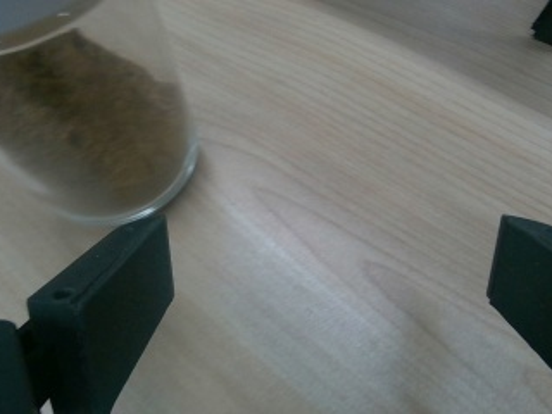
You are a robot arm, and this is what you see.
Is the spot at 131,392 further away from the camera than the spot at 209,73? Answer yes or no.
No
Let me check the distance from the spot at 233,19 to the spot at 209,73.
44 mm
Which lies at a shorter distance from the camera: the spot at 321,38 or the spot at 378,395?
The spot at 378,395
what depth is the spot at 233,19 at
211 mm
